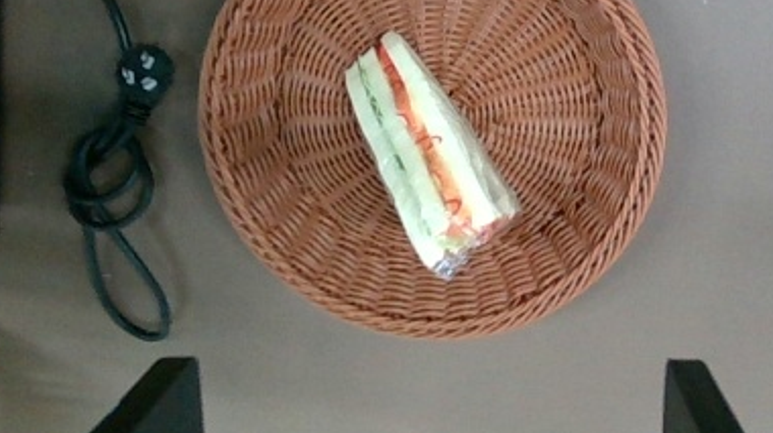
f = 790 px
### Compared with the round reddish-brown basket at pixel (513, 13), is the sandwich down or up in the picture?
Down.

### gripper close to the round reddish-brown basket at pixel (513, 13): should it move right or left to back off?
Left.

